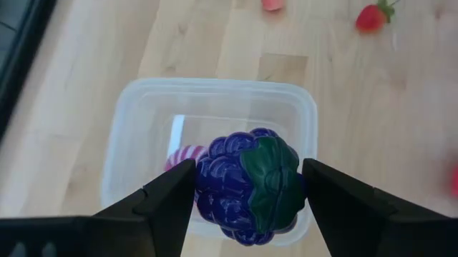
In 3D, how far are the fingertips from the dark blue-purple fruit at (247, 186), in inches?
0.8
